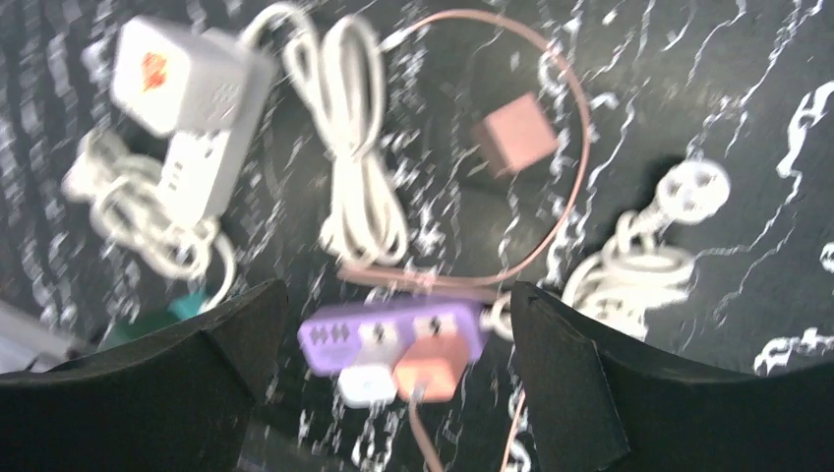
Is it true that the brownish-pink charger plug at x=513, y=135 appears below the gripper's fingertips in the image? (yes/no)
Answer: no
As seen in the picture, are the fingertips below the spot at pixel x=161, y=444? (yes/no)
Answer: no
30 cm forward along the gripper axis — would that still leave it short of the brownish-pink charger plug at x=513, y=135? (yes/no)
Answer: no
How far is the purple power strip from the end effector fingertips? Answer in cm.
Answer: 23.1 cm
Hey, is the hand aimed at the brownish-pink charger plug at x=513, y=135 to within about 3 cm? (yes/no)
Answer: no
